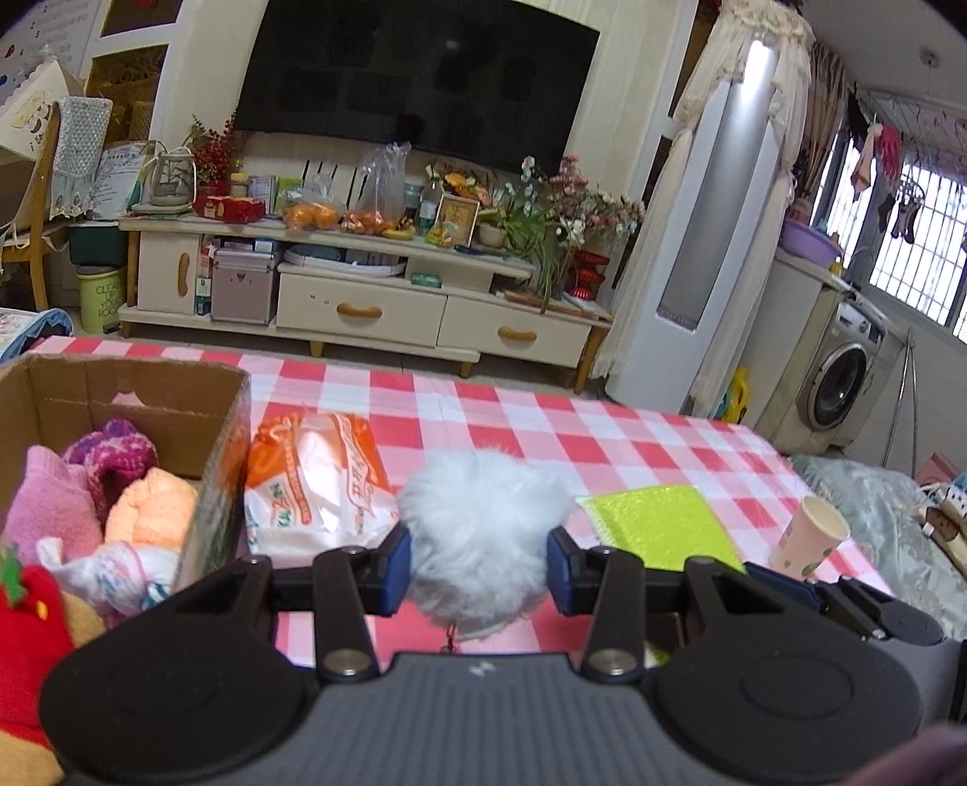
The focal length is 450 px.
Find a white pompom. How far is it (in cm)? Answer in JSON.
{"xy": [478, 514], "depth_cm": 13.3}
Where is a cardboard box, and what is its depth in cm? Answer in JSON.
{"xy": [196, 413], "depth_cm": 25.9}
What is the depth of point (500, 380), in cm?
148.3
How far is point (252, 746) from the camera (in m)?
0.04
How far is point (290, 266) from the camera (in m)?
1.17
